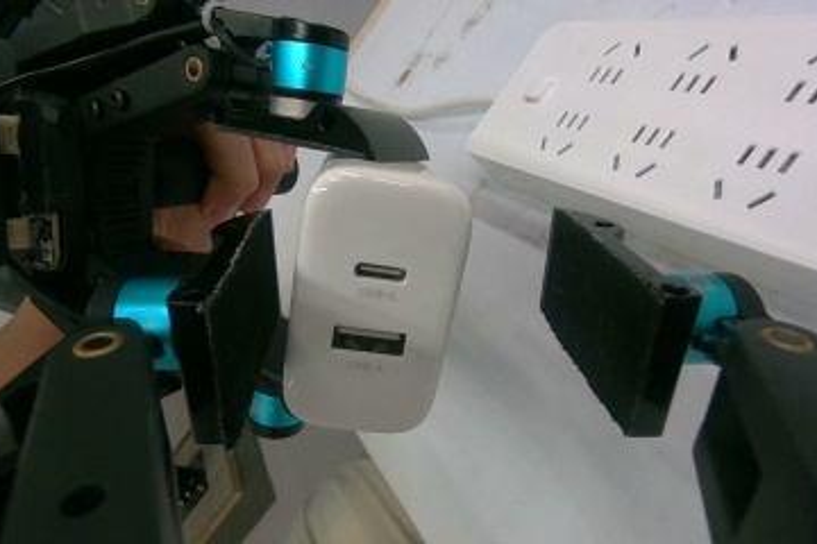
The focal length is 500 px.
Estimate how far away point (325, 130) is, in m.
0.091
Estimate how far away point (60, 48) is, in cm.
11.8
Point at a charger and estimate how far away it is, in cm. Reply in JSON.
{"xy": [380, 295], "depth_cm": 8.2}
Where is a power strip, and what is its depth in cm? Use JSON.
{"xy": [686, 125], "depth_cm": 18.5}
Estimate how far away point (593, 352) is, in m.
0.087
